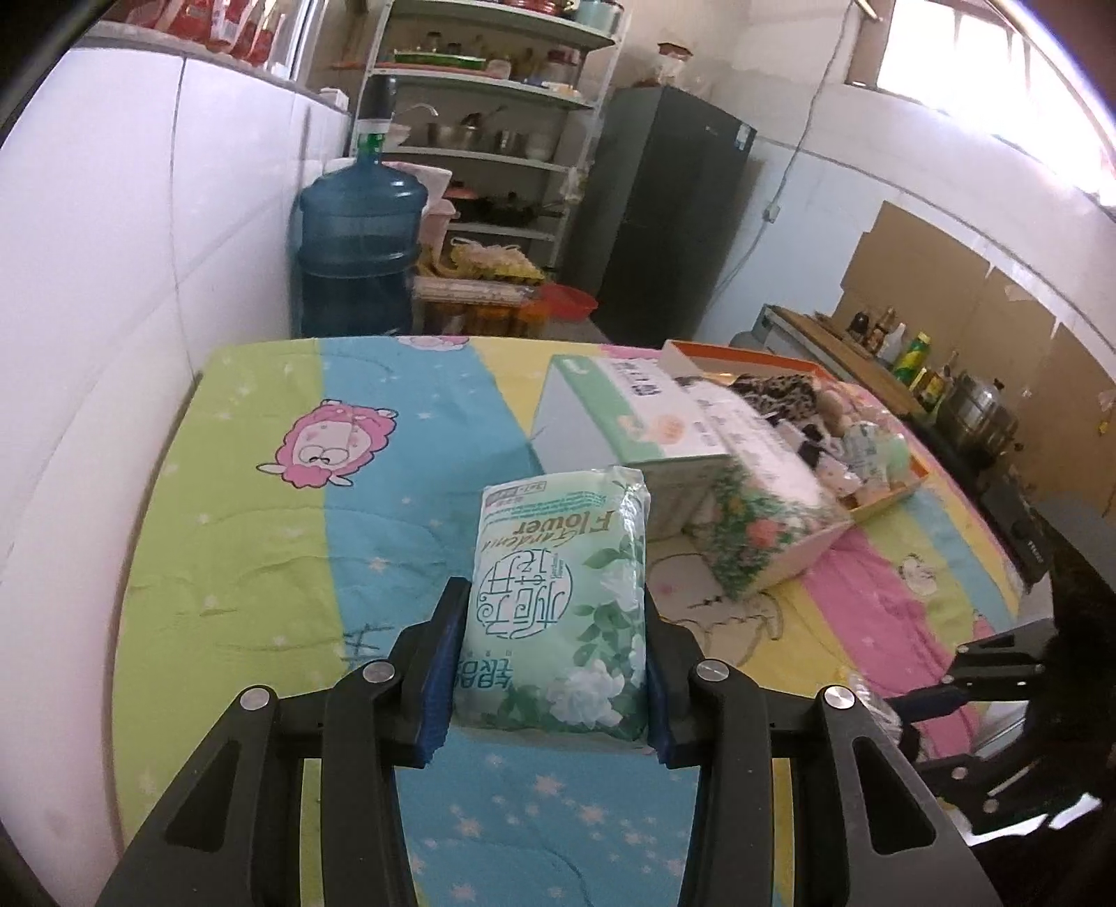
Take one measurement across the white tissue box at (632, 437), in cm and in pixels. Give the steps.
True span ≈ 10.6 cm
Opposite edges: (545, 380), (709, 488)
Apparent span = √((709 - 545)² + (488 - 380)²) = 196 px
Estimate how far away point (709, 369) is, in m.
0.42
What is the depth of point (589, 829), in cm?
12.2
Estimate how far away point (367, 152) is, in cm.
59.4
